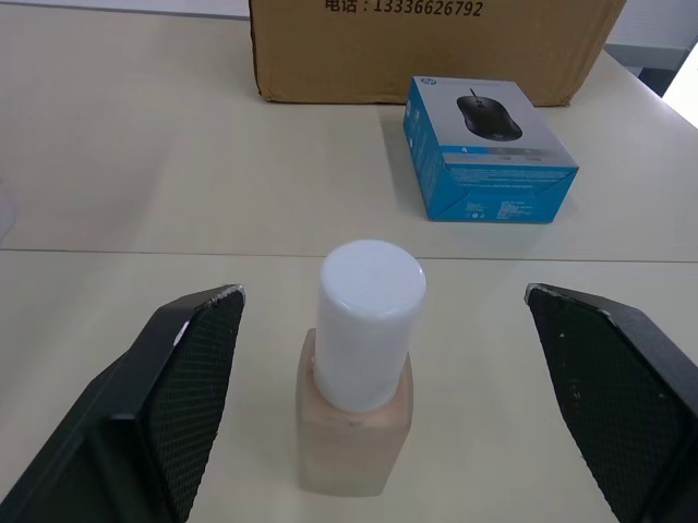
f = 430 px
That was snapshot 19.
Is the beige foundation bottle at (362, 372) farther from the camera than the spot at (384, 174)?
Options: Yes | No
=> No
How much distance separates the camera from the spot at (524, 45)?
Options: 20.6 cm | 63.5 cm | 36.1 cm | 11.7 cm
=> 36.1 cm
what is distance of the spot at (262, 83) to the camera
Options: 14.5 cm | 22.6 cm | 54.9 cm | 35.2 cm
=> 35.2 cm
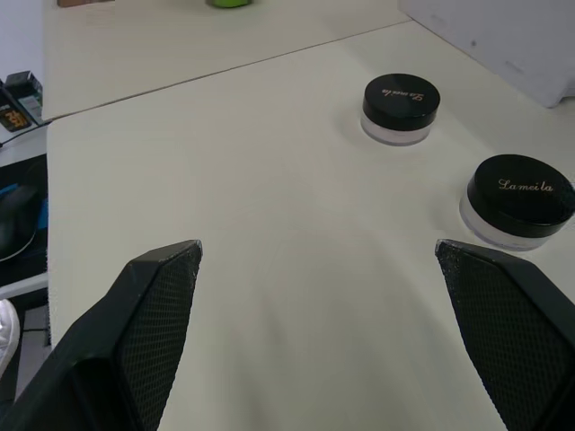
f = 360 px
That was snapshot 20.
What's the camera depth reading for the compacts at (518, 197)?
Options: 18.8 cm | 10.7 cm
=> 18.8 cm
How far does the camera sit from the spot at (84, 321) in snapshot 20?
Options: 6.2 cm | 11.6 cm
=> 6.2 cm
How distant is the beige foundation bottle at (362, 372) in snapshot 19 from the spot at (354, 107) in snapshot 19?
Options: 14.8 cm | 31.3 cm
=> 31.3 cm
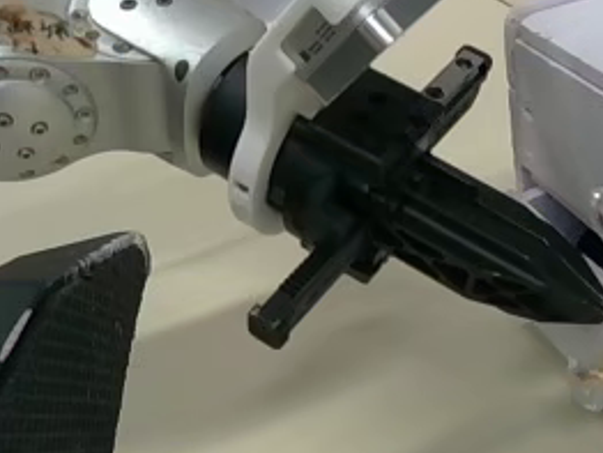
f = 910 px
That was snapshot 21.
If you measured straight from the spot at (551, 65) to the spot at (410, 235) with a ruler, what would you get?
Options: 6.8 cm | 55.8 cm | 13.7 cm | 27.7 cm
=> 6.8 cm
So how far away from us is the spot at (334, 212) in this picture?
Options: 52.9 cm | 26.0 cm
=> 26.0 cm
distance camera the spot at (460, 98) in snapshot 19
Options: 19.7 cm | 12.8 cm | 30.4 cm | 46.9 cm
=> 30.4 cm
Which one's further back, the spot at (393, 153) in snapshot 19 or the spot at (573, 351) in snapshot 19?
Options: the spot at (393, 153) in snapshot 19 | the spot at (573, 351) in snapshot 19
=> the spot at (393, 153) in snapshot 19
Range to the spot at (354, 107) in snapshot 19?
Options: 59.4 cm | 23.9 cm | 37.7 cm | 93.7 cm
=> 37.7 cm
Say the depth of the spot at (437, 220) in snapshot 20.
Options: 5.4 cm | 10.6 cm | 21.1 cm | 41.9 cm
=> 21.1 cm
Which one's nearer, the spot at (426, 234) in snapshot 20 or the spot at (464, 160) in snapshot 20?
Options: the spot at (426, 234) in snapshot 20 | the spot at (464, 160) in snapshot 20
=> the spot at (426, 234) in snapshot 20
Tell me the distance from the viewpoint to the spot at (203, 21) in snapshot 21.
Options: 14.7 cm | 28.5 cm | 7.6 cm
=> 28.5 cm
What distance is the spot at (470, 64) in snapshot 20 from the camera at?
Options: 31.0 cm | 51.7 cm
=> 31.0 cm
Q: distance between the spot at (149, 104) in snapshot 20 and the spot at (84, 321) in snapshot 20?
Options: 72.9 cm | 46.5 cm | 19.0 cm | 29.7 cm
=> 29.7 cm
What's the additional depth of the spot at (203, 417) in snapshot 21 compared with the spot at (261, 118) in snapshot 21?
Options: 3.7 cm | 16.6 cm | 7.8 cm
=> 7.8 cm
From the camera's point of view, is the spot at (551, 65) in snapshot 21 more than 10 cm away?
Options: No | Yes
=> Yes
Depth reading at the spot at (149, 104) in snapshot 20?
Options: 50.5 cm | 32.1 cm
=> 32.1 cm
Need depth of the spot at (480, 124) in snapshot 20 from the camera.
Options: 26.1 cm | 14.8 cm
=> 26.1 cm
